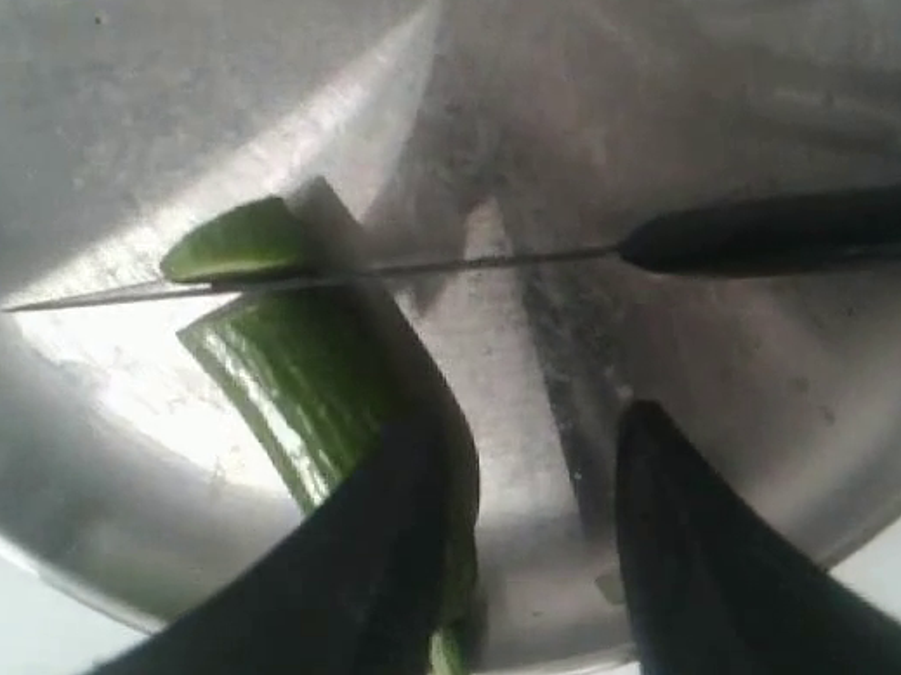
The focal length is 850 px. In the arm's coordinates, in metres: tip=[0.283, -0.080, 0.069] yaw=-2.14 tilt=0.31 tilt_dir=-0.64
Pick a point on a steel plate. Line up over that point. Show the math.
Steel plate: pixel (731, 52)
Where the gripper would land: (522, 386)
Error right in the picture ≈ 0.041 m
Error up in the picture ≈ 0.066 m
Picture right, in the arm's axes = (cos(yaw), sin(yaw)) = (cos(-2.14), sin(-2.14)) = (-0.539, -0.842)
Picture up, in the arm's axes = (-sin(yaw), cos(yaw)) = (0.842, -0.539)
Move = error right × picture right + error up × picture up = 0.041 × (-0.539, -0.842) + 0.066 × (0.842, -0.539) = (0.033, -0.070) m
New position = tip + move = (0.283, -0.080) + (0.033, -0.070) = (0.316, -0.150) m
Distance to move = √(0.033² + (-0.070)²) = 0.077 m
Lined up before the move (within 0.02 m)? 0.077 ≥ 0.02, so no
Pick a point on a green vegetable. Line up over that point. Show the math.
Green vegetable: pixel (299, 382)
Where the gripper would land: (522, 386)
Error right in the picture ≈ -0.033 m
Error up in the picture ≈ 0.011 m
Picture right, in the arm's axes = (cos(yaw), sin(yaw)) = (cos(-2.14), sin(-2.14)) = (-0.539, -0.842)
Picture up, in the arm's axes = (-sin(yaw), cos(yaw)) = (0.842, -0.539)
Move = error right × picture right + error up × picture up = -0.033 × (-0.539, -0.842) + 0.011 × (0.842, -0.539) = (0.027, 0.022) m
New position = tip + move = (0.283, -0.080) + (0.027, 0.022) = (0.310, -0.058) m
Distance to move = √(0.027² + 0.022²) = 0.035 m
Lined up before the move (within 0.02 m)? 0.035 ≥ 0.02, so no
